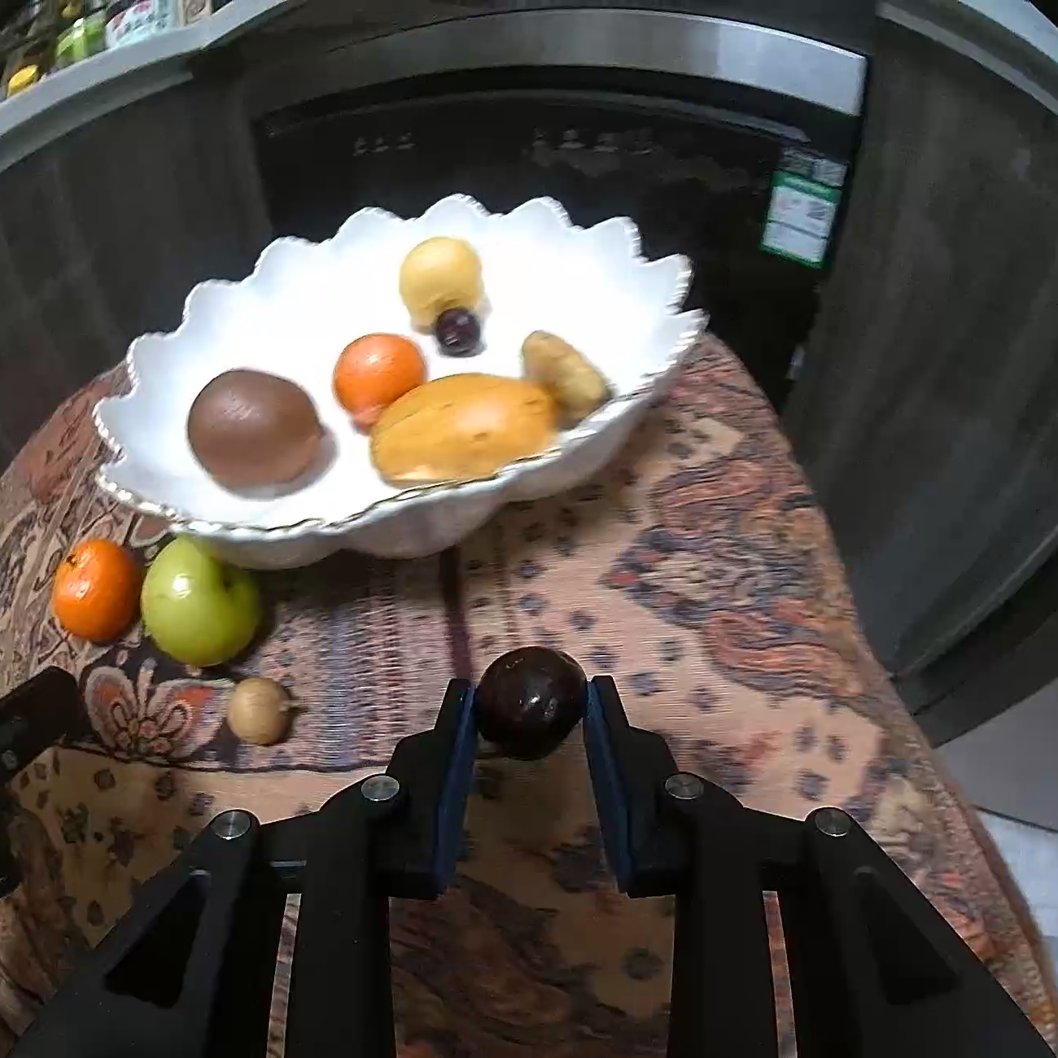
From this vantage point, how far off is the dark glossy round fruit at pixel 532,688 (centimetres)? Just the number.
11.0

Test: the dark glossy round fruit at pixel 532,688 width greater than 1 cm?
Yes.

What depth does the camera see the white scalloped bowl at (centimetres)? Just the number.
24.9

